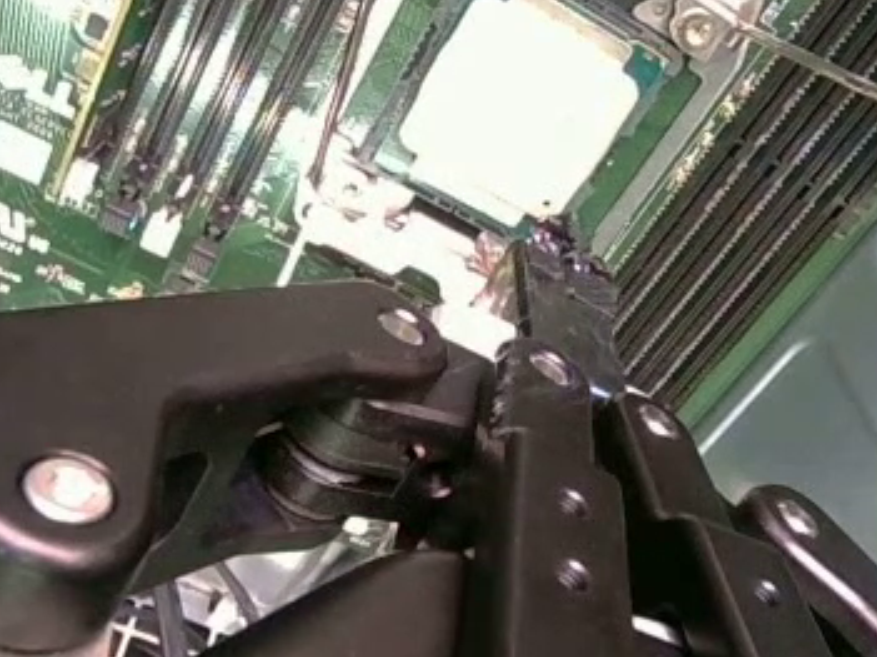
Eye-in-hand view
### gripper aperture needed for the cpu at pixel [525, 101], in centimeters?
Looks like 4.3 cm.

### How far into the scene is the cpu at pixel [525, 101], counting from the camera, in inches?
About 8.4 in from the camera.

